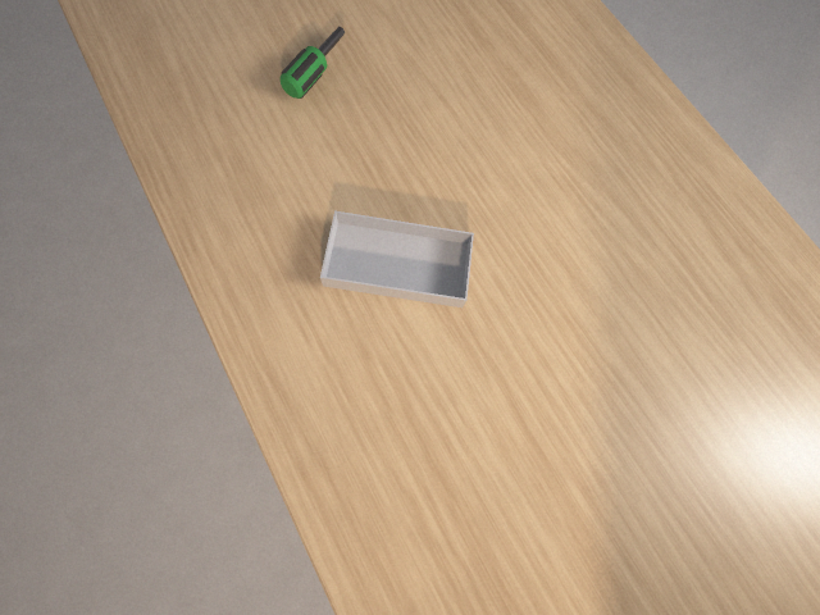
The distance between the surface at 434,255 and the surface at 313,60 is 23.5 cm.
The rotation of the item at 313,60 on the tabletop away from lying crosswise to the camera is 59°.
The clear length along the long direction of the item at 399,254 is 12.5 cm.
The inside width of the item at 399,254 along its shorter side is 6.3 cm.
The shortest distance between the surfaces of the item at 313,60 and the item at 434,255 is 14.3 cm.
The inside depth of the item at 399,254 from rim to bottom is 2.0 cm.
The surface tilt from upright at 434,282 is 90°.
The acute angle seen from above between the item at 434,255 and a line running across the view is 8°.
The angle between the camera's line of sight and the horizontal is 72°.
